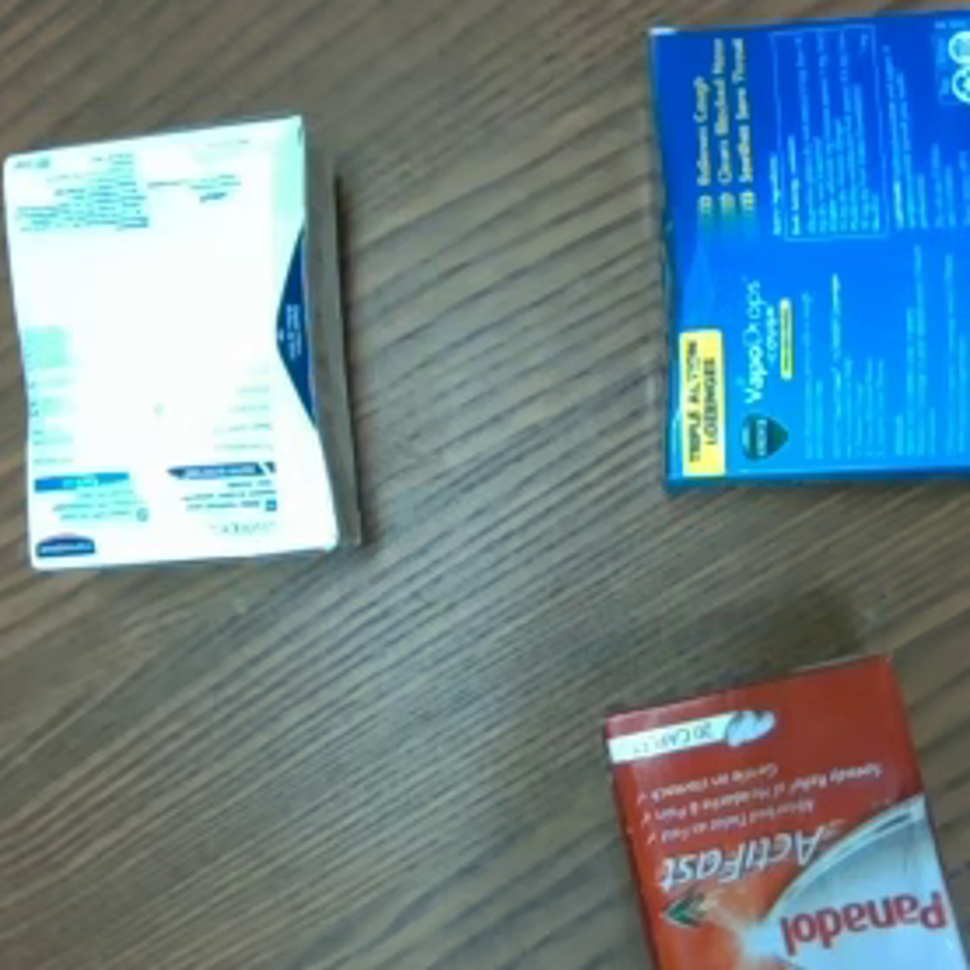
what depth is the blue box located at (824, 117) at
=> 10.8 inches.
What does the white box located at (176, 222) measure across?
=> 3.2 inches.
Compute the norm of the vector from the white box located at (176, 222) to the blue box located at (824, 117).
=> 6.4 inches.
